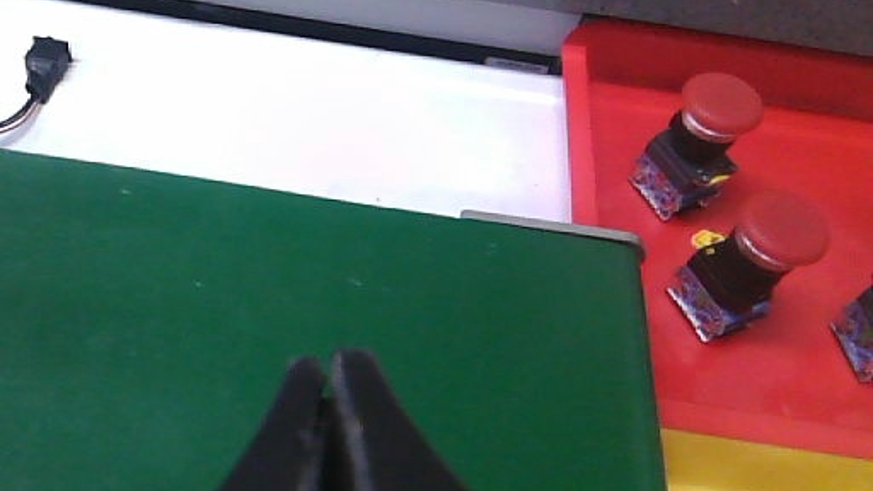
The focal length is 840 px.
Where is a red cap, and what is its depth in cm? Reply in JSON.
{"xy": [723, 108], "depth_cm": 39.5}
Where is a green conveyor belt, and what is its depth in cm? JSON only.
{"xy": [72, 343], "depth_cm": 30.8}
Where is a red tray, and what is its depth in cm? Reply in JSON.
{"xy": [776, 382], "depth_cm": 39.3}
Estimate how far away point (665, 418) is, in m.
0.35
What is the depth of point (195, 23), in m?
0.52
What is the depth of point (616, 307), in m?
0.34
